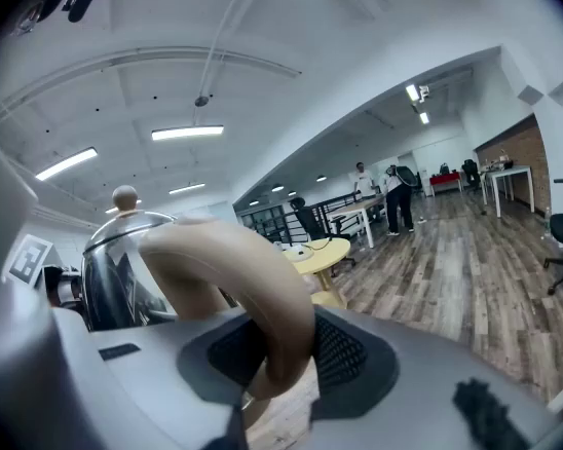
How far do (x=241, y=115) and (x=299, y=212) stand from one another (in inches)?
117.73

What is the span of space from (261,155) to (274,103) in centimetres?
134.9

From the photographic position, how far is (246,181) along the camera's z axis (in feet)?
16.492

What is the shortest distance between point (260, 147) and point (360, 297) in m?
3.991

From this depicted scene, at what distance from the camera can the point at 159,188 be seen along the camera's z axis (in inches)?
185.28

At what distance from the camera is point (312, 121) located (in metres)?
2.382

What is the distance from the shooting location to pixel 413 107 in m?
2.719

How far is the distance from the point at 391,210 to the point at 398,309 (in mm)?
1964

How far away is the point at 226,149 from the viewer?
4.584 m

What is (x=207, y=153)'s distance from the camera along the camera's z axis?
447.9 cm

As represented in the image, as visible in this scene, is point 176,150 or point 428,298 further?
point 176,150

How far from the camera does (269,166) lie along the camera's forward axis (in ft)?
12.234

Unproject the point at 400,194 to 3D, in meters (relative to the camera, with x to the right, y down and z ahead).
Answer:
(1.995, -0.523, 2.182)

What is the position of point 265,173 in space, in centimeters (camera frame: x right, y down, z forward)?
(-42.6, -136.2, 395.6)

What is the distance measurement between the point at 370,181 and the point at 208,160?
5195 mm

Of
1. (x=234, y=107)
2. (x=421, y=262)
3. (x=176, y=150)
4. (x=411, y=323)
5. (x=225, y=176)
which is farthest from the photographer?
(x=225, y=176)

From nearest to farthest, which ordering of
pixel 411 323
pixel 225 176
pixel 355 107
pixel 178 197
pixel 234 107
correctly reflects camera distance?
pixel 411 323 → pixel 355 107 → pixel 234 107 → pixel 178 197 → pixel 225 176

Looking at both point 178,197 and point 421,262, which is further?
point 178,197

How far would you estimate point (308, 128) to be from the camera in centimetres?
250.2

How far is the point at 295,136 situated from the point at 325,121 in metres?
0.741

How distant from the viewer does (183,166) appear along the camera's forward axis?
15.369ft

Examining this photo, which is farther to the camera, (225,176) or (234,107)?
(225,176)

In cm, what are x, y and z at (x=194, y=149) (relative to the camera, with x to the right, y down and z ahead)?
(-256.2, -220.6, 400.8)
